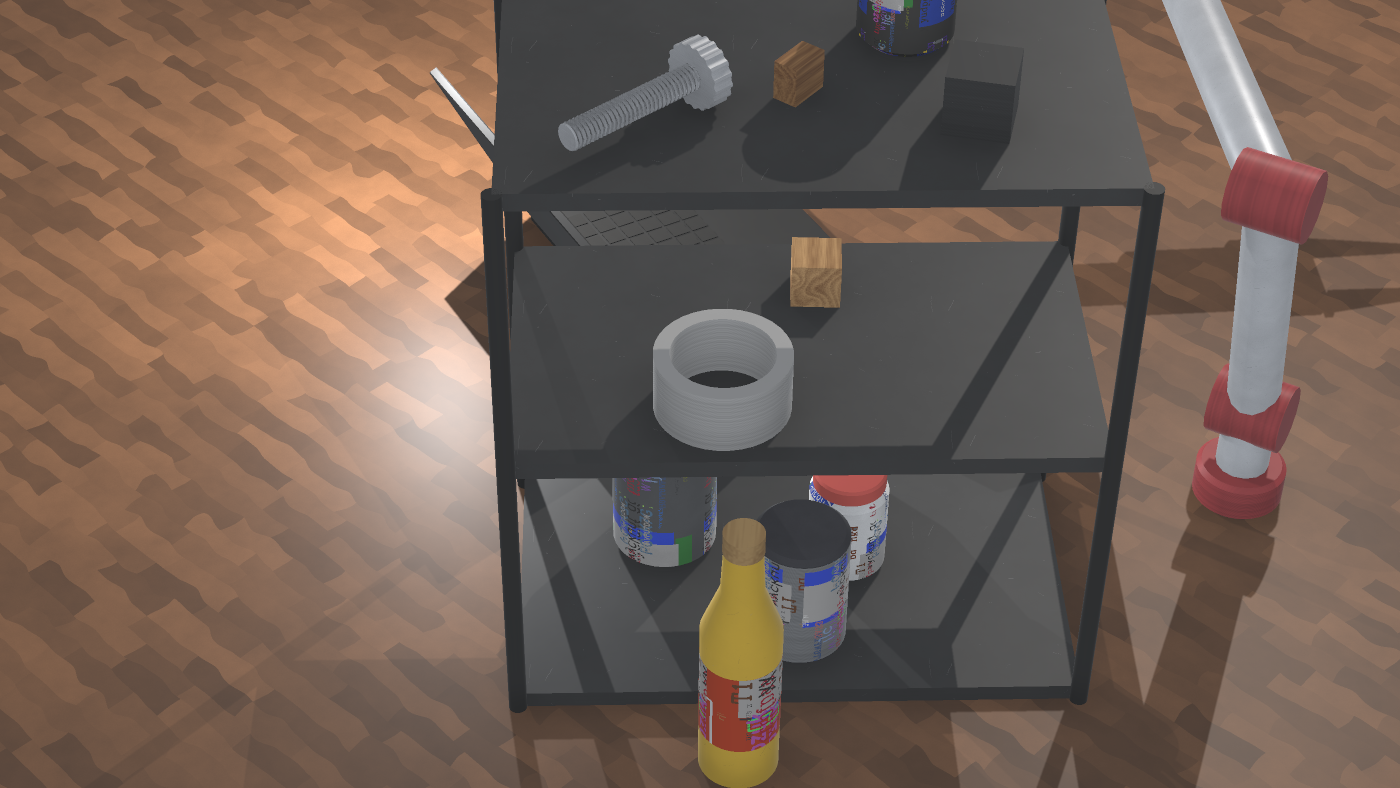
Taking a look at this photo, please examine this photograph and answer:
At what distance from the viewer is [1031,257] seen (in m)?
2.029

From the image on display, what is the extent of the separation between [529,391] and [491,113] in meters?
0.755

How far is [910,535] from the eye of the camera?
2131 mm

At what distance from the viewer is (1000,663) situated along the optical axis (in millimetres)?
2024

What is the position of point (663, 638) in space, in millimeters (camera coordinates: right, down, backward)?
(-28, 189, -2041)

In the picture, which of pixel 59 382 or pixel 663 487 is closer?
pixel 663 487

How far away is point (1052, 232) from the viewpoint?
8.079 ft

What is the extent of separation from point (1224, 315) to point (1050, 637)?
0.461 meters

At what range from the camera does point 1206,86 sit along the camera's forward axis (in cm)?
205.3

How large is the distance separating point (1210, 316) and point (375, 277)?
75.4cm

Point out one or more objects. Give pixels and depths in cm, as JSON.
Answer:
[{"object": "bolt", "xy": [684, 79], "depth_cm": 174.1}, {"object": "block", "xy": [798, 73], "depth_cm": 175.3}]

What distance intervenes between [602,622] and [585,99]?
46.8 centimetres

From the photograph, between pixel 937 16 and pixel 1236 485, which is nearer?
pixel 937 16

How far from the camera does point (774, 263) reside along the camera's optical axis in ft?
6.627

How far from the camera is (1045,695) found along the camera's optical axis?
2.013 m

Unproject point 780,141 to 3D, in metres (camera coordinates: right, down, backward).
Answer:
(0.053, -0.166, -1.739)

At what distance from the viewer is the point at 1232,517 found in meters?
2.164

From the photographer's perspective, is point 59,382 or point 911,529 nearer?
point 911,529
